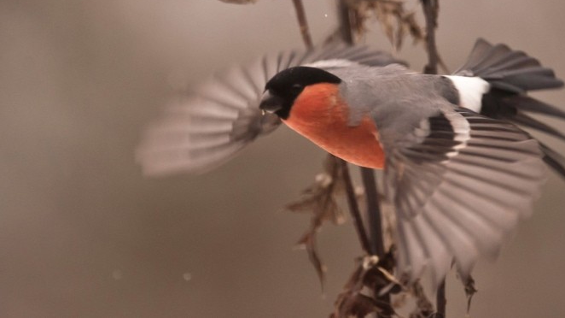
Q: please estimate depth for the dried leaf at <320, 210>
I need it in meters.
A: 0.522 metres.
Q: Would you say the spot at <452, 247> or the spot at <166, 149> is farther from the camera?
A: The spot at <166, 149>.
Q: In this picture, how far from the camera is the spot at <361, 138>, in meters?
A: 0.495 metres.
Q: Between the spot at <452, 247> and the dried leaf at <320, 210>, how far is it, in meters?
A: 0.108 metres.
